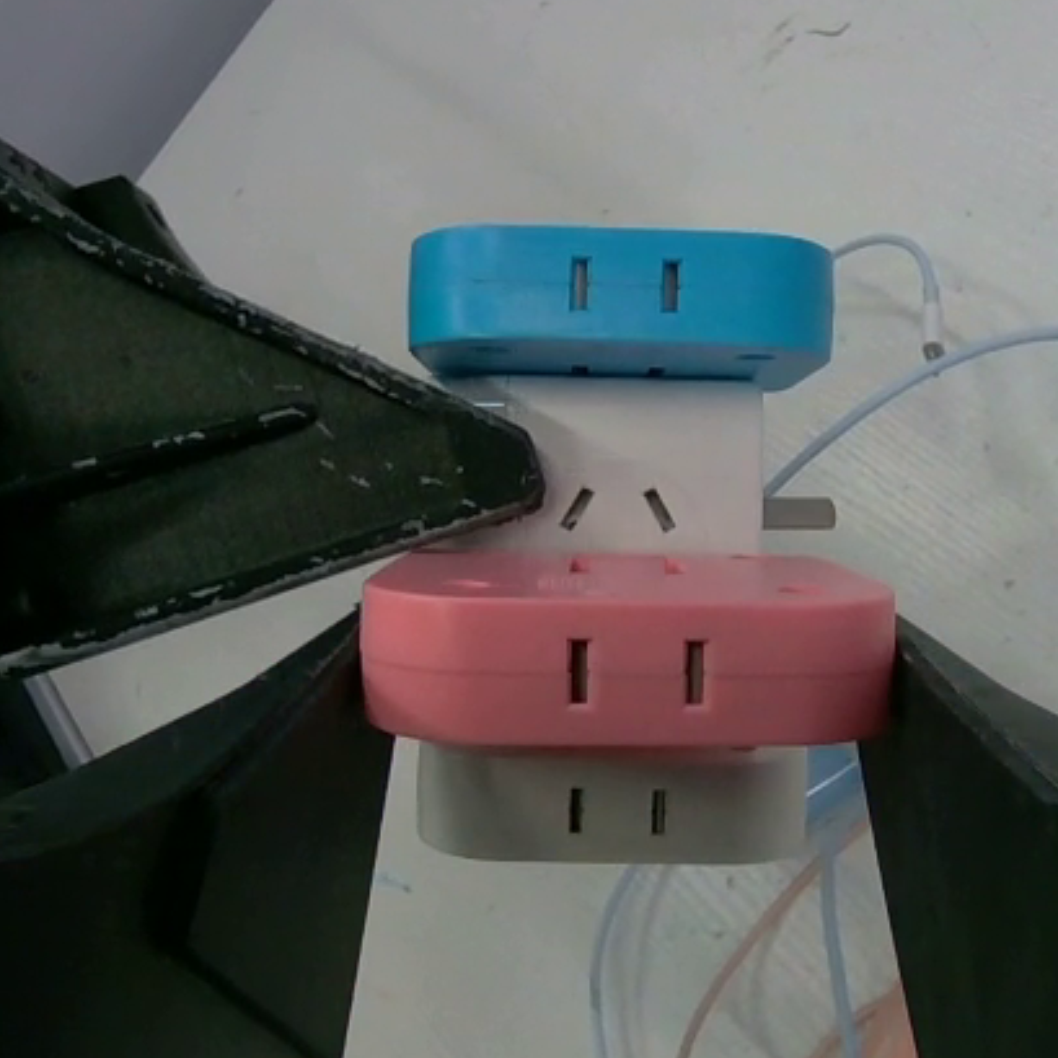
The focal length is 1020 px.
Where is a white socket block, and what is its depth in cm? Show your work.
Pixel: (490, 805)
Edge pixels: (420, 801), (802, 807)
Span in pixels = √((802 - 420)² + (807 - 801)²) = 382 px
Real span ≈ 5.5 cm
Distance = focal length × real span / span in pixels = 1020 × 5.5 / 382 = 14.7 cm
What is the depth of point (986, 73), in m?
0.352
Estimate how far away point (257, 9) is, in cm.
58.4
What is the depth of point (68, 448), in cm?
13.7
